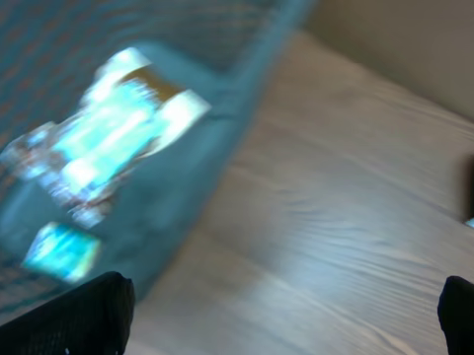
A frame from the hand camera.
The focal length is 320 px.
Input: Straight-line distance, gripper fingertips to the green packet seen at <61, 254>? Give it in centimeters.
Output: 40.5cm from the fingertips.
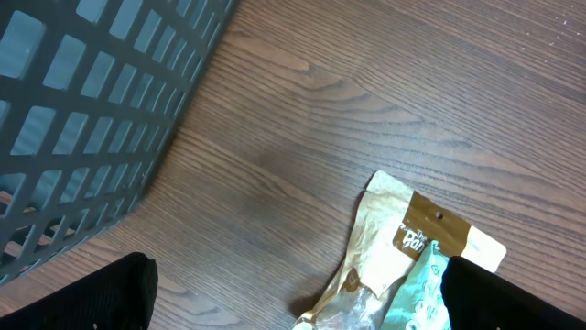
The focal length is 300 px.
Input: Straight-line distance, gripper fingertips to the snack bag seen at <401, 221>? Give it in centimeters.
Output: 22.2cm from the fingertips.
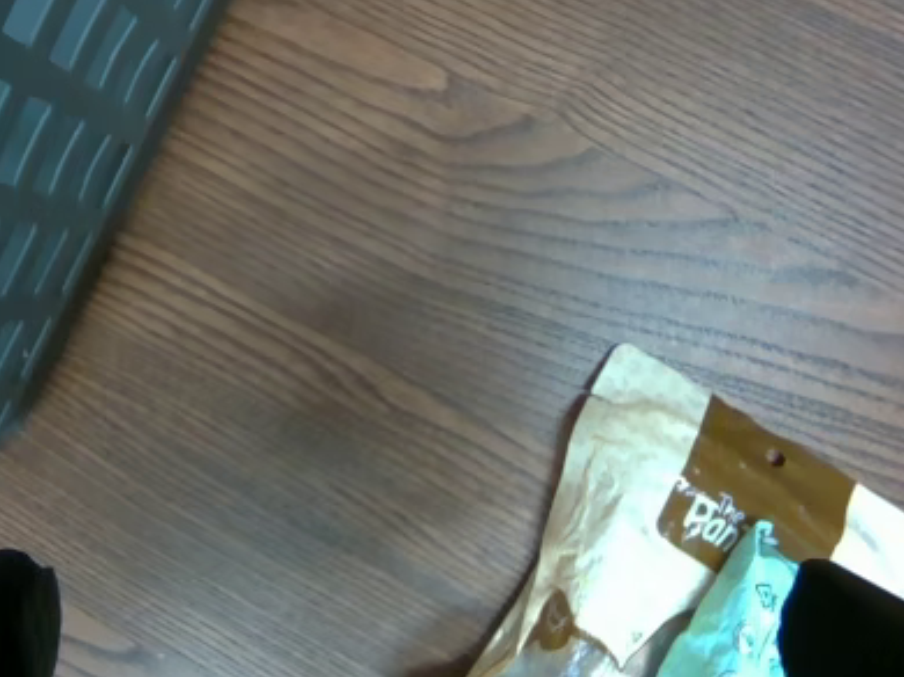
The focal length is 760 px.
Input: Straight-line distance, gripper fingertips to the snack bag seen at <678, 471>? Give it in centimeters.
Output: 22.2cm from the fingertips.
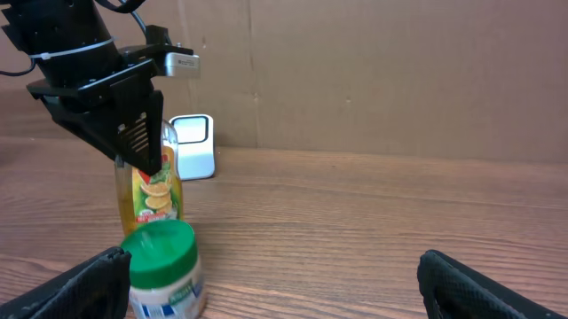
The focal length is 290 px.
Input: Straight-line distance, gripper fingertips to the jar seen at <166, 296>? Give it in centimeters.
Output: 19.3cm from the fingertips.
